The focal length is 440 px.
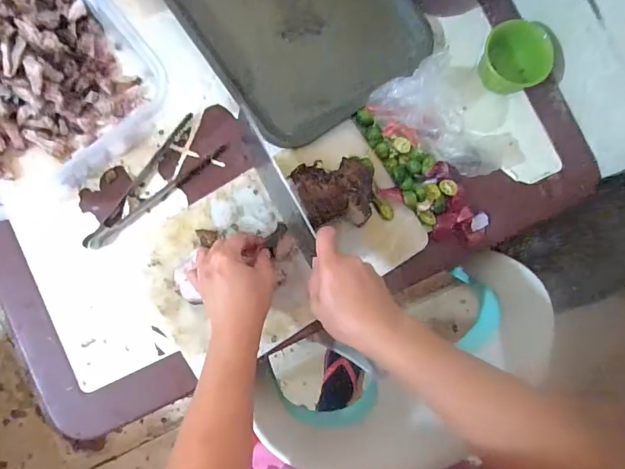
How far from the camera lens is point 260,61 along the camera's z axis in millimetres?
555

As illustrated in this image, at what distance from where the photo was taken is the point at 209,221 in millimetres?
523

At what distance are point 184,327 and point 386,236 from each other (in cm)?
26.3

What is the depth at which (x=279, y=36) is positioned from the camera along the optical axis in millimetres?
564

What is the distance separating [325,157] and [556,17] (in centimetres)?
34.7

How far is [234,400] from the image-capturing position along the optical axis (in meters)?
0.37

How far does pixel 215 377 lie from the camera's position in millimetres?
370

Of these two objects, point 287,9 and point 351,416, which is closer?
point 351,416

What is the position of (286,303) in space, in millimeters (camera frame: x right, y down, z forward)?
(-32, 83, 521)

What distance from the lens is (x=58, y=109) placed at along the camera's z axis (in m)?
0.51

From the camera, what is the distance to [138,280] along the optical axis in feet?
1.68

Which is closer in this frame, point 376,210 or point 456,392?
point 456,392

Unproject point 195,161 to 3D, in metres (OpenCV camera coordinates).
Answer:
(-0.146, -0.090, 0.545)

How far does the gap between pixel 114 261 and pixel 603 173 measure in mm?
624

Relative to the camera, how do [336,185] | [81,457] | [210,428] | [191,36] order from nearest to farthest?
1. [210,428]
2. [336,185]
3. [191,36]
4. [81,457]

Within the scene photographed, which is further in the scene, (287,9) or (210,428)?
(287,9)

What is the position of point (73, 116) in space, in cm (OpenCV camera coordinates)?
(-28.3, -13.9, 51.9)

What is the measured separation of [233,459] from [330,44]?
494mm

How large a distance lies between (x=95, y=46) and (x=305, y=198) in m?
0.33

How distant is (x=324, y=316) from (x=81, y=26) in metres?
0.46

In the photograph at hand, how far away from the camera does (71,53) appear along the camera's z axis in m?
0.52

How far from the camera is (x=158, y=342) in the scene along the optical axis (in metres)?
0.51

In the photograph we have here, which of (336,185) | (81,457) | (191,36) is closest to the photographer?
(336,185)
